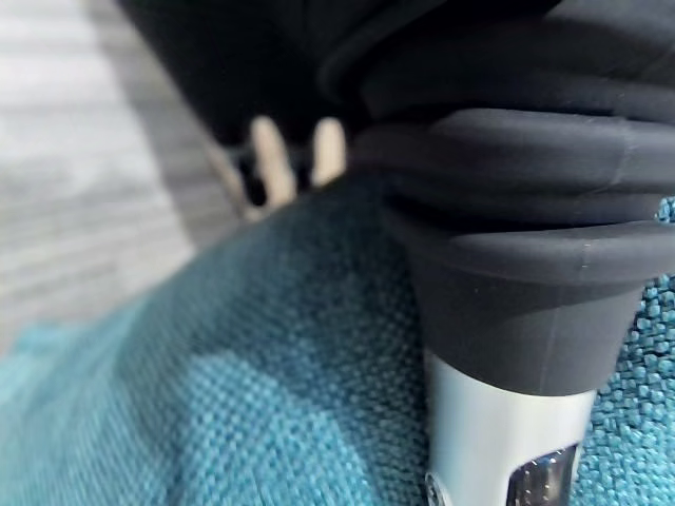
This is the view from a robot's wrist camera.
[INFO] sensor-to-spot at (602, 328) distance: 2.4 inches
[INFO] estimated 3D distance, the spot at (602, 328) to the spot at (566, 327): 0.3 inches
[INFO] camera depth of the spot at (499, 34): 1.9 inches
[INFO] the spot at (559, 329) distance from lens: 2.4 inches
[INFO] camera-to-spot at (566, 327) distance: 2.4 inches
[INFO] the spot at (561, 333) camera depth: 2.4 inches
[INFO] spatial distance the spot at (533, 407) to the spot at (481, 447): 0.6 inches
